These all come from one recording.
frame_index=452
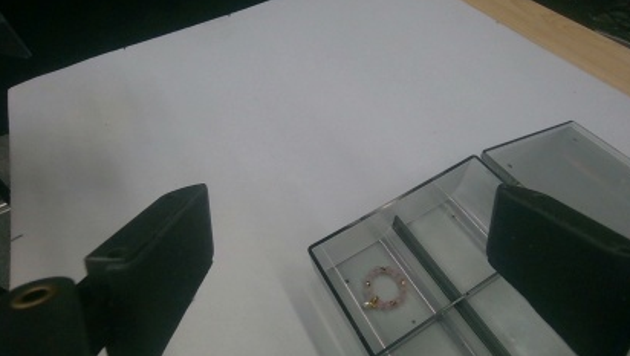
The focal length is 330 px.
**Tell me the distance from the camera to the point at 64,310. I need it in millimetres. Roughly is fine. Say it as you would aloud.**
fifty millimetres

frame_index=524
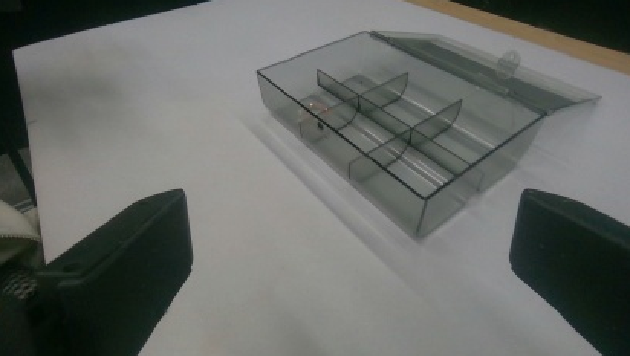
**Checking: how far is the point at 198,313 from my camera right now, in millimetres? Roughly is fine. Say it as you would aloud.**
one hundred eighty-one millimetres

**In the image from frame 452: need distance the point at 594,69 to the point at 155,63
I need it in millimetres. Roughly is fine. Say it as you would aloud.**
four hundred fifty-one millimetres

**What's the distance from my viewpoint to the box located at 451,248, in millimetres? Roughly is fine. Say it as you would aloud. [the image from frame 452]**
two hundred twenty-two millimetres

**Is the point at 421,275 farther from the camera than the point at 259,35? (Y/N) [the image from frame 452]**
N

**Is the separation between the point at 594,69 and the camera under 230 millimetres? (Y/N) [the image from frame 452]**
N

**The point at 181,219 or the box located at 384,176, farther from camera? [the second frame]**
the box located at 384,176

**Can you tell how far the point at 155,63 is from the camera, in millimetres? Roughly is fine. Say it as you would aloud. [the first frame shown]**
three hundred sixty-five millimetres

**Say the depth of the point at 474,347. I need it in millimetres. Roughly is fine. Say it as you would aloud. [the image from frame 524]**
one hundred sixty-four millimetres

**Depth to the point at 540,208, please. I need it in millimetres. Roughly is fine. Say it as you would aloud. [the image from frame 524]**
eighty millimetres

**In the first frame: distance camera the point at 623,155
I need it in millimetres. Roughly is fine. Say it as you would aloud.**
two hundred fifty-four millimetres

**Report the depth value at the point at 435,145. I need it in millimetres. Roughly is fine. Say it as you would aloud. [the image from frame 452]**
two hundred seventy-six millimetres

